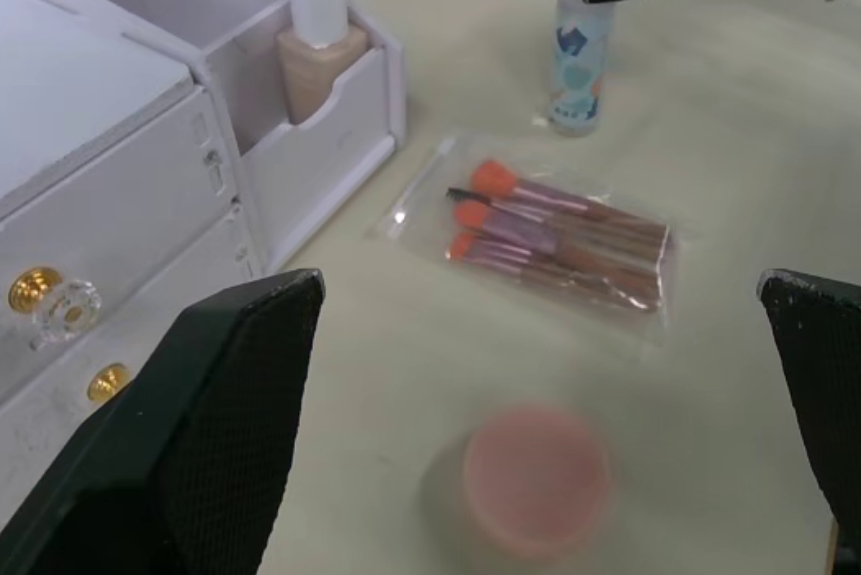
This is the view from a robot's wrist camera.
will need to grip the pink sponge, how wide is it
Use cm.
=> About 5.4 centimetres.
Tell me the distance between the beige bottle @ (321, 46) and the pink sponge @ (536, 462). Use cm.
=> About 20.4 centimetres.
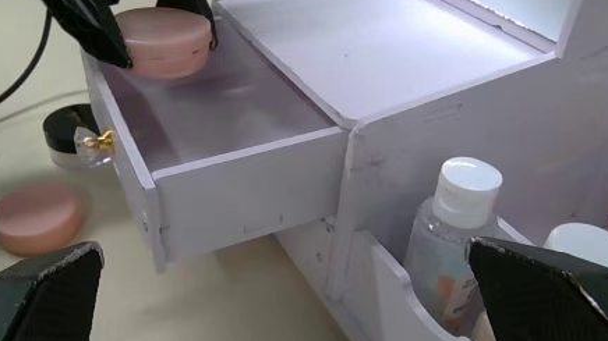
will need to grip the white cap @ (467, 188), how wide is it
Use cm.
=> About 2.1 centimetres.
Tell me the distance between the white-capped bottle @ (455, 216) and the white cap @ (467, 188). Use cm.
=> About 1.4 centimetres.
